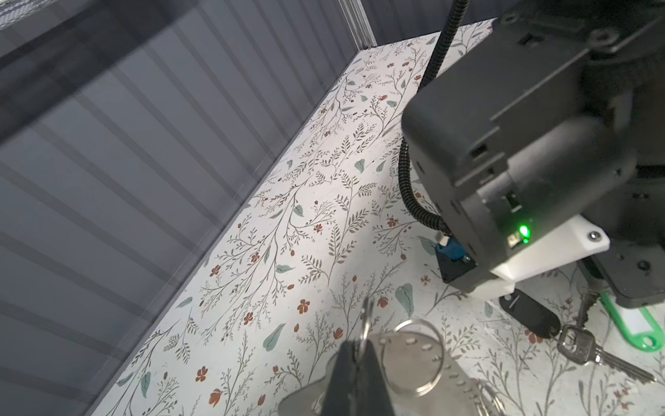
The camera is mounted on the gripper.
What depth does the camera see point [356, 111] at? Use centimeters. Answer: 58.9 cm.
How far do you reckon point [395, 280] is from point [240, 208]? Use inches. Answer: About 14.7 in, straight-line.
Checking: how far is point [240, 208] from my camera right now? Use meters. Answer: It's 0.602 m away.
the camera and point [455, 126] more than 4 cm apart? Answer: Yep.
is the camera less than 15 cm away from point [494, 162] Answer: Yep.
